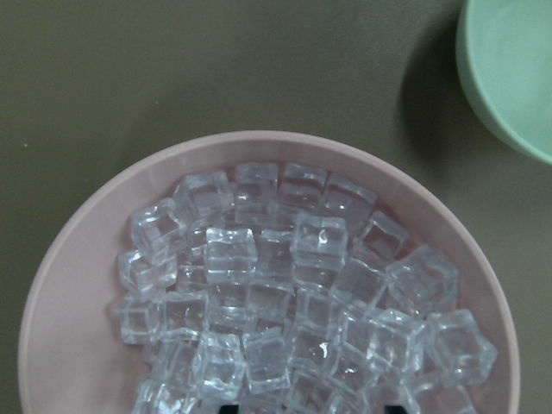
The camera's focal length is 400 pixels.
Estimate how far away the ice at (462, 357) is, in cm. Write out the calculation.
Real size ≈ 3.1 cm
Edge pixels: (456, 310), (466, 383)
Size in pixels = √((466 - 456)² + (383 - 310)²) = 74 px
Depth = focal length × real size / size in pixels = 400 × 3.1 / 74 = 16.8 cm
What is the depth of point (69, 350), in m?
0.187
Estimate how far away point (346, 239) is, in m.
0.188
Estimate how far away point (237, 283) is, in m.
0.205
